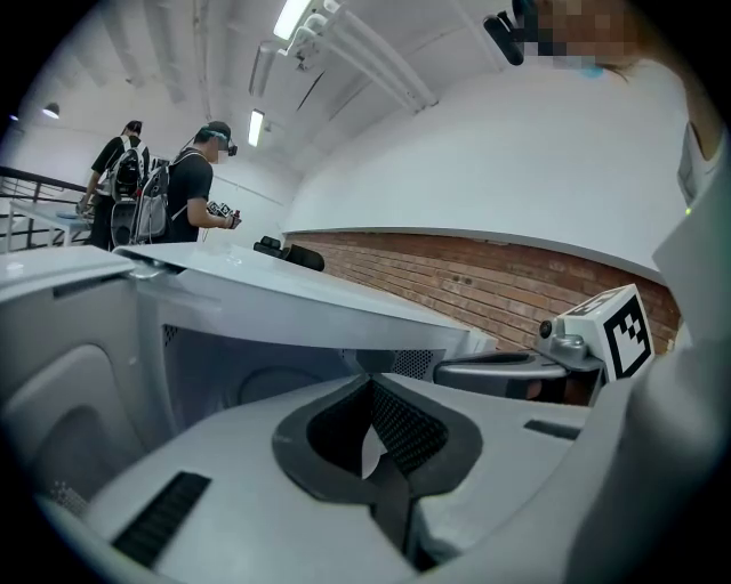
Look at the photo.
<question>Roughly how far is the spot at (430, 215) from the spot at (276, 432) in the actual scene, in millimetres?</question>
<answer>Straight line: 1108 mm.</answer>
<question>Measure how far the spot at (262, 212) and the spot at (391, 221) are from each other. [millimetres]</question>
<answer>About 3918 mm apart.</answer>
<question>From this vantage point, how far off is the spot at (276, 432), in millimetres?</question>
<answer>It's roughly 45 mm from the lens.</answer>
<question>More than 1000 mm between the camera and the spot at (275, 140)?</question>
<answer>yes</answer>
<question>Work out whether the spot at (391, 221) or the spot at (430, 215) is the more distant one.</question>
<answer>Looks like the spot at (391, 221).</answer>
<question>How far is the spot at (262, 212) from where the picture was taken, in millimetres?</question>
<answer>That's 3652 mm.</answer>
